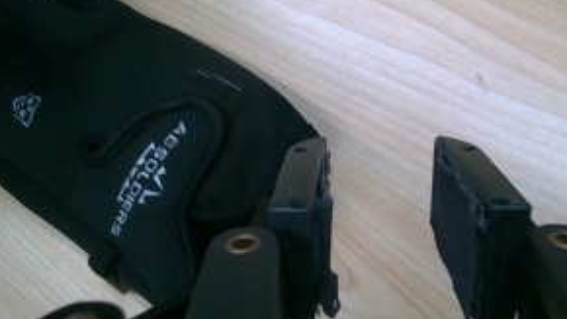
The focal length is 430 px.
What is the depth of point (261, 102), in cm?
16.9
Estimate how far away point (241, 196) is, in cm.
16.1
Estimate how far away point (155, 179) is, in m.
0.156
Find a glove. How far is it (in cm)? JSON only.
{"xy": [120, 126], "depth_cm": 16.9}
